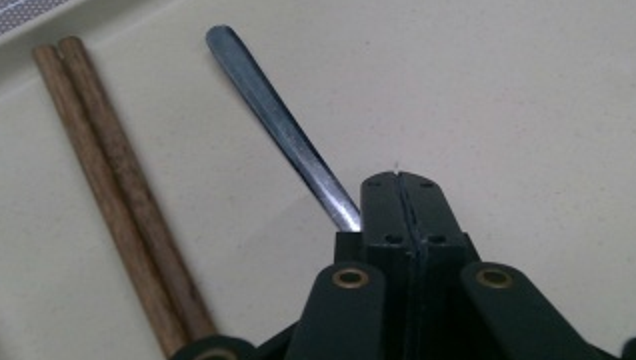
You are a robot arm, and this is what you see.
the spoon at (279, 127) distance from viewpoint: 12.9 centimeters
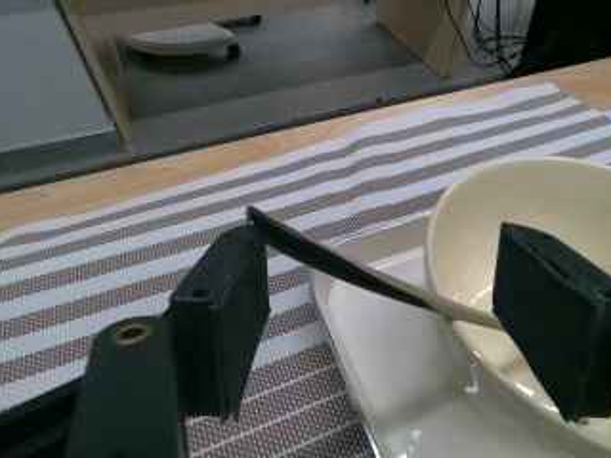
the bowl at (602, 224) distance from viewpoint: 17.1 centimeters
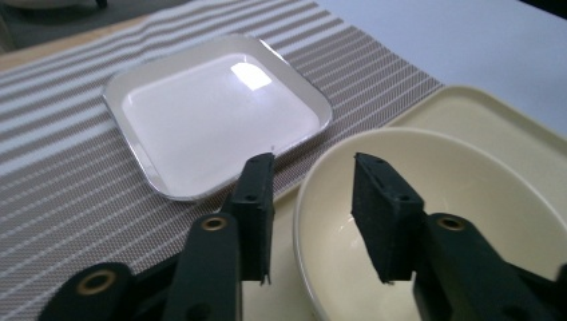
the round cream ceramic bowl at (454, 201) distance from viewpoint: 16.7 centimeters
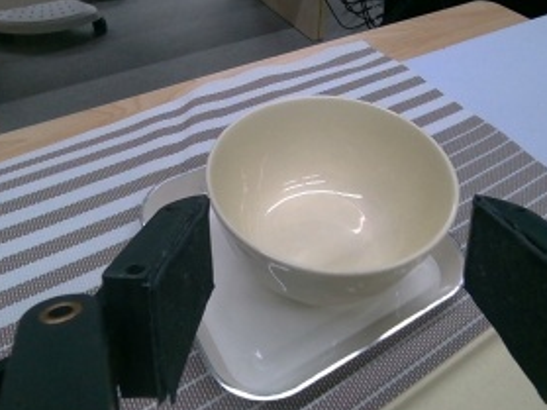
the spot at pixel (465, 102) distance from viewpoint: 36.0 centimeters
